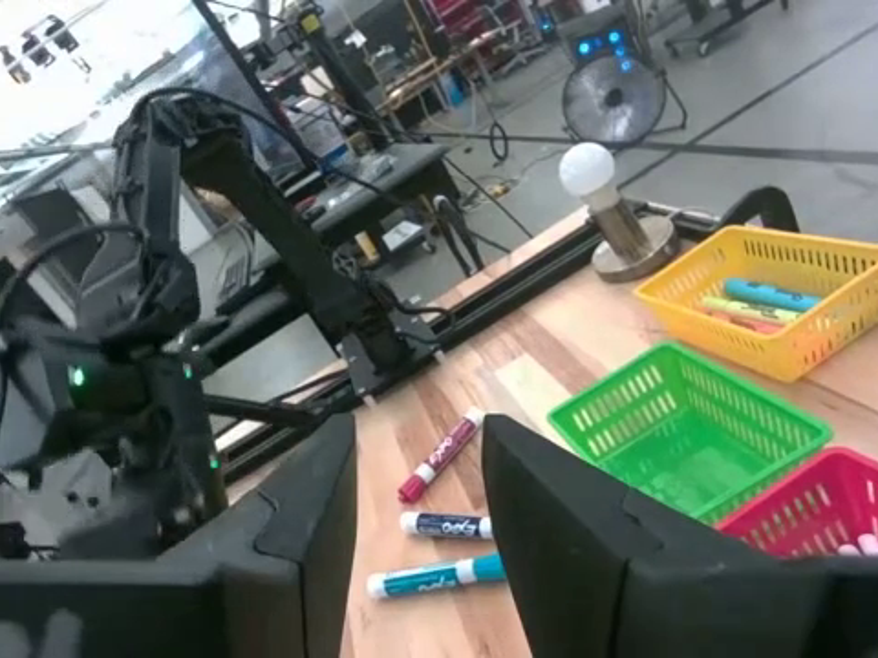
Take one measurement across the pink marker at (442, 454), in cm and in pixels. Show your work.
Real size: about 11.9 cm
Edge pixels: (402, 501), (480, 411)
Apparent size = sqrt((480 - 402)^2 + (501 - 411)^2) = 119 px
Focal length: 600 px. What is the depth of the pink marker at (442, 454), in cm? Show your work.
Depth = focal length * real size / apparent size = 600 * 11.9 / 119 = 60.0 cm
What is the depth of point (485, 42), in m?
4.540
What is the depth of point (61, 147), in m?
3.978
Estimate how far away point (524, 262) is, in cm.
78.8
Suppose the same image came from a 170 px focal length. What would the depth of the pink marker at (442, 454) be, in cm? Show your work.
Depth = focal length * real size / apparent size = 170 * 11.9 / 119 = 17.0 cm
